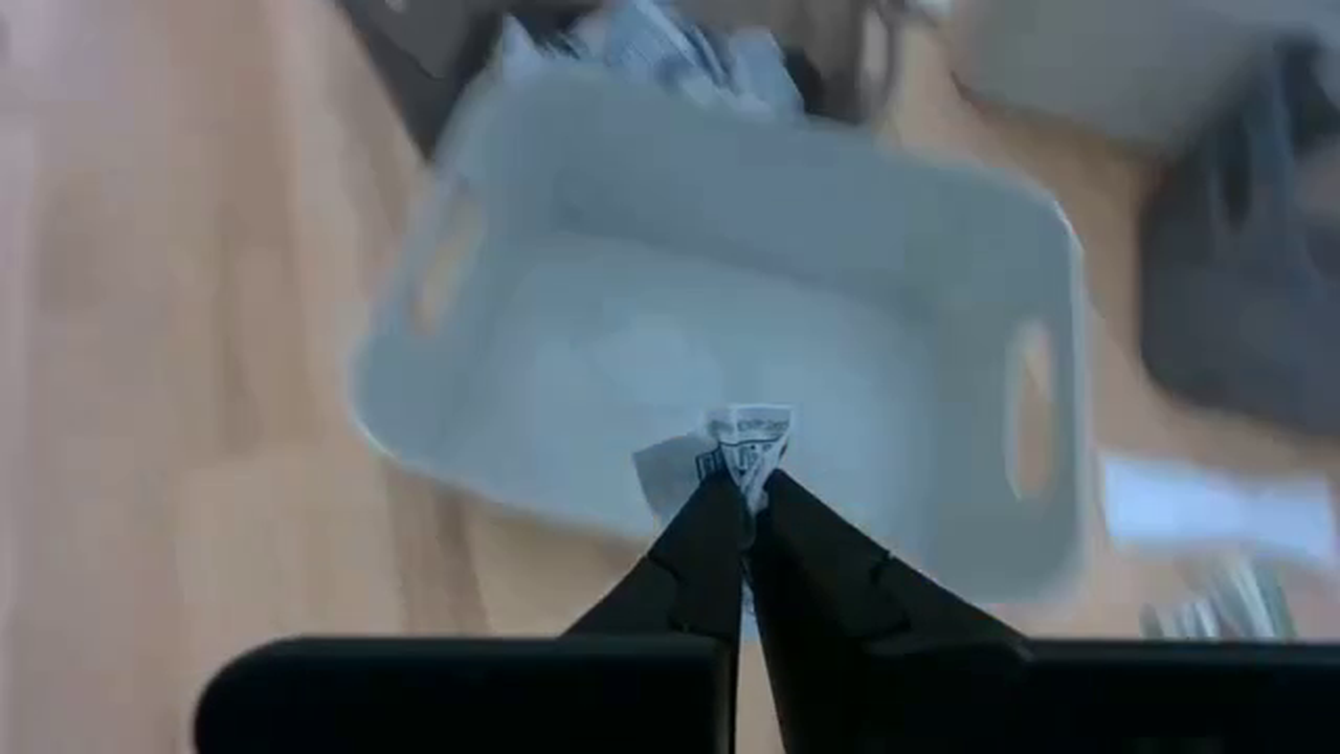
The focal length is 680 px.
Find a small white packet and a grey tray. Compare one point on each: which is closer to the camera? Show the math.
Small white packet: pixel (748, 445), depth ~ 10.7 cm
Grey tray: pixel (627, 315), depth ~ 27.6 cm
Compare the depths: 10.7 < 27.6
Closer to the camera: small white packet
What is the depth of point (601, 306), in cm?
27.6
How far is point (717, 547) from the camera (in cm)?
7.7
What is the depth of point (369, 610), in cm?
22.5
